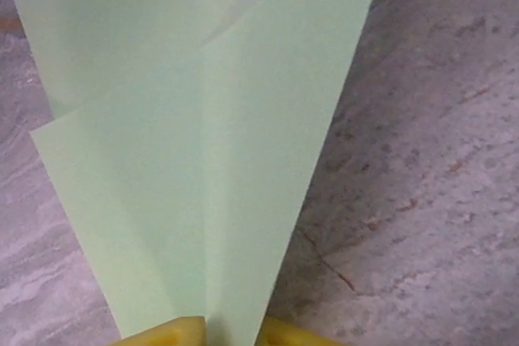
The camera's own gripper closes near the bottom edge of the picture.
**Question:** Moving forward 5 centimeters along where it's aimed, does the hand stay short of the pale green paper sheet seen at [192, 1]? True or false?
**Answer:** false

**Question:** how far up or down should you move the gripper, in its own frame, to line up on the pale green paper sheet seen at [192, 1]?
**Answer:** 5.9 centimeters up

